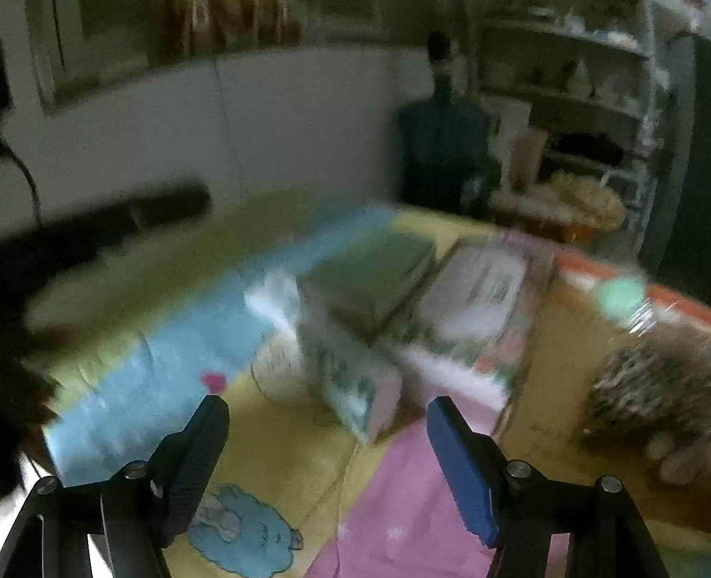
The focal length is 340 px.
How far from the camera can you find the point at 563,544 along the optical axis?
12.1 cm

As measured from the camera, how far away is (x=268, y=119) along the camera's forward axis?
51.6 cm

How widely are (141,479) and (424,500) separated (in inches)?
6.05

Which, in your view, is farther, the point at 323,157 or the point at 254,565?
the point at 323,157

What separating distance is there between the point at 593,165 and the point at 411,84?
1.16m

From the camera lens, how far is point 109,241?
0.09 meters

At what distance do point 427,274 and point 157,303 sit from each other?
29.9 cm

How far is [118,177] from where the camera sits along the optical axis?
12.92 inches

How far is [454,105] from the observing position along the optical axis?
814mm

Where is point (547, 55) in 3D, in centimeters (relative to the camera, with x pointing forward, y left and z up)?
(134.9, -110.1, 132.6)

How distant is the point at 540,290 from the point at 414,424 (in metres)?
0.13

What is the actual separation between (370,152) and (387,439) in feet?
2.52

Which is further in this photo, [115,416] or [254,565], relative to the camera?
[115,416]

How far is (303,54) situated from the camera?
21.01 inches

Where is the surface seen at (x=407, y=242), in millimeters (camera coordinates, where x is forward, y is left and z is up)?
(252, -39, 35)

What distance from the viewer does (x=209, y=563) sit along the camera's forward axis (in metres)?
0.13

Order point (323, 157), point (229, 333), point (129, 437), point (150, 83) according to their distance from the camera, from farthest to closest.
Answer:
1. point (323, 157)
2. point (150, 83)
3. point (229, 333)
4. point (129, 437)

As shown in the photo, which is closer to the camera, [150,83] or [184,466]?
[184,466]

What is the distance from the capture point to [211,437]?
0.299 feet

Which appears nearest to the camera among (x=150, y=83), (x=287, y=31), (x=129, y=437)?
(x=129, y=437)

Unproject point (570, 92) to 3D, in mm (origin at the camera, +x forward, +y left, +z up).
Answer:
(1252, -1102, 1007)

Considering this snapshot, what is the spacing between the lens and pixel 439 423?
0.340 ft

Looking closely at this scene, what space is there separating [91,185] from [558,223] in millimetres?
1000
